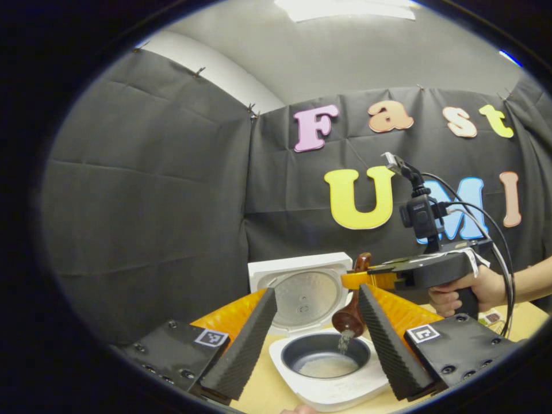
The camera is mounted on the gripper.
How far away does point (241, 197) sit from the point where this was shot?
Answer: 110.1 centimetres.
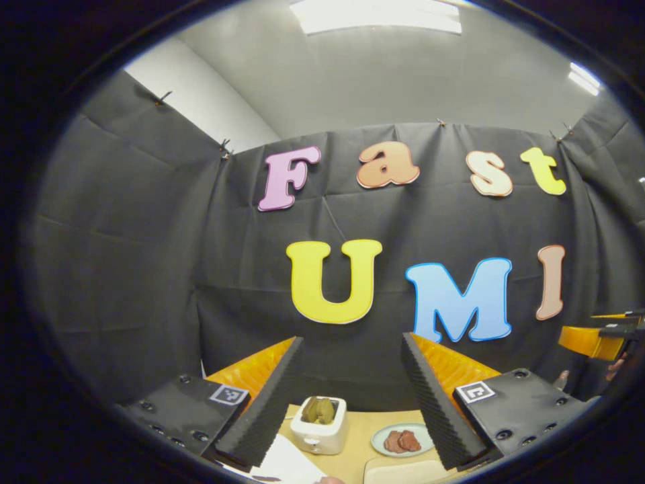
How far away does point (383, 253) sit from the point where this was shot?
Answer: 70.6 centimetres.
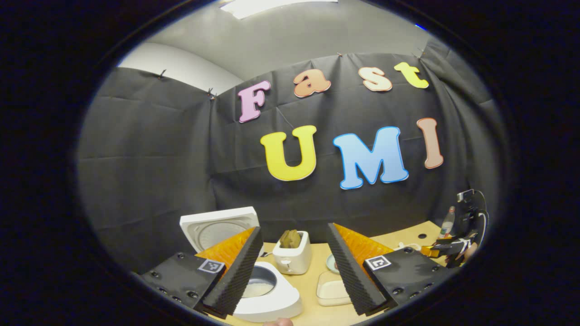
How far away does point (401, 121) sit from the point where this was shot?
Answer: 56.3 centimetres.
